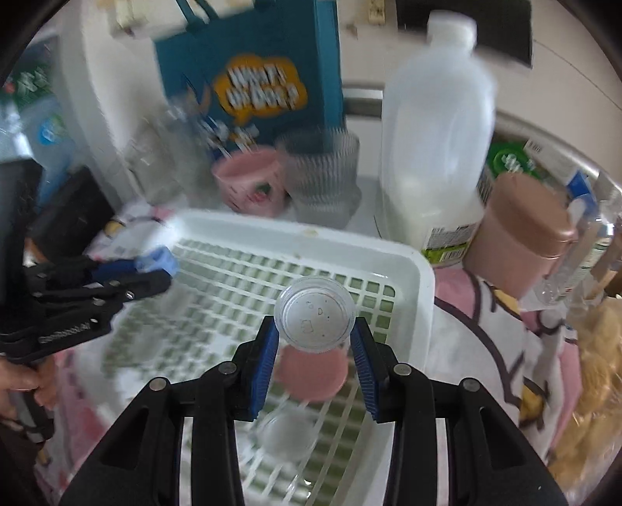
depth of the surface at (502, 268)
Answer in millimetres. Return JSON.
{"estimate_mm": 174}
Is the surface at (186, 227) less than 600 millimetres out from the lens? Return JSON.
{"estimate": true}
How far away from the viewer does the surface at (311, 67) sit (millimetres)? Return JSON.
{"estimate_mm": 203}
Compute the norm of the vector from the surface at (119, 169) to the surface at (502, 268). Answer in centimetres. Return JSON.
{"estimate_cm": 67.8}
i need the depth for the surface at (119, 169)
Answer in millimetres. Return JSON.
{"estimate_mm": 374}
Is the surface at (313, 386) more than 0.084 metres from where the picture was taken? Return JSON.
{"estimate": true}
